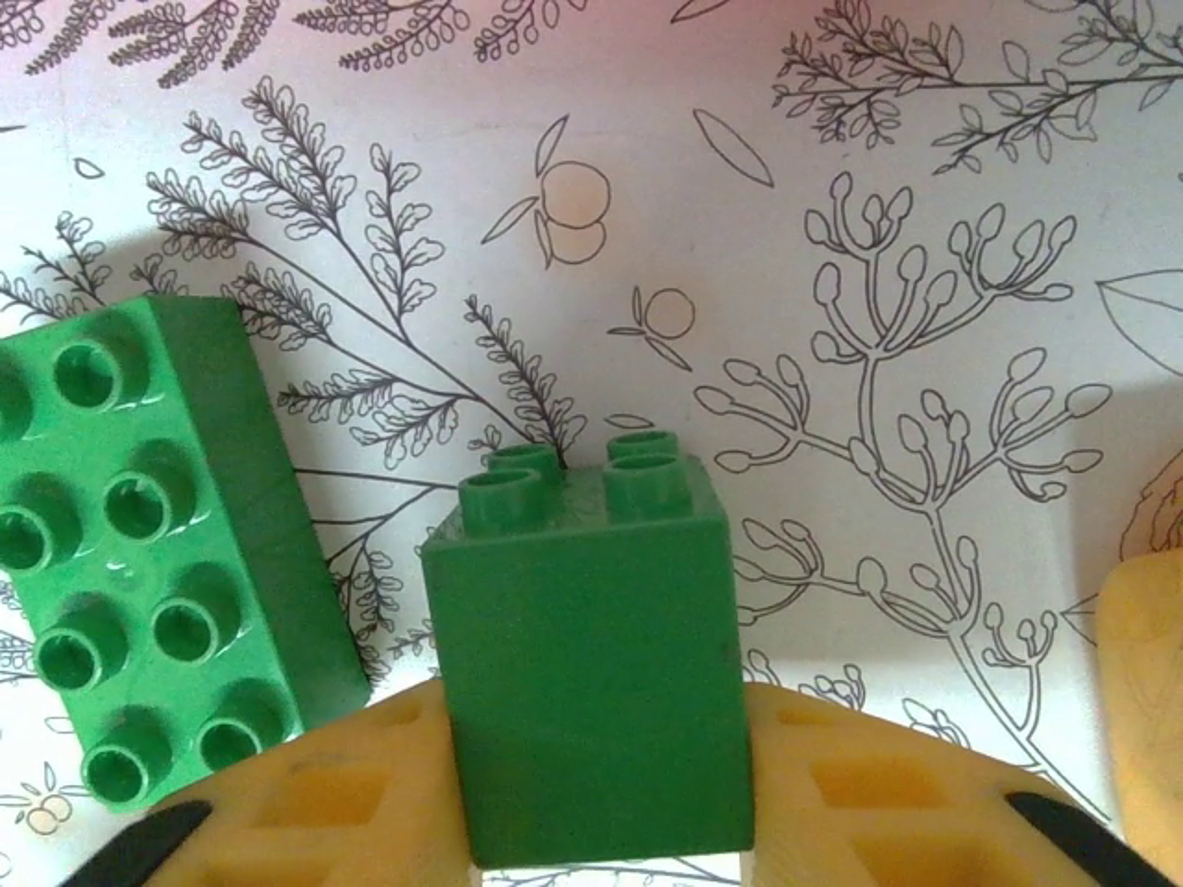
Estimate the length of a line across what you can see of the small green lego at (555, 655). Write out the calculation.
Real size ≈ 3.2 cm
Edge pixels: (440, 667), (738, 637)
Size in pixels = sqrt((738 - 440)^2 + (667 - 637)^2) = 300 px
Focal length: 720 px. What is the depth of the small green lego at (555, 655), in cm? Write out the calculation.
Depth = focal length * real size / size in pixels = 720 * 3.2 / 300 = 7.7 cm
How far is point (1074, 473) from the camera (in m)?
0.099
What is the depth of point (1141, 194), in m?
0.093
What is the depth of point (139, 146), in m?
0.100
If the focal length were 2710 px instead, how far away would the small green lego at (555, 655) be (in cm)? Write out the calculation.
Depth = focal length * real size / size in pixels = 2710 * 3.2 / 300 = 28.9 cm
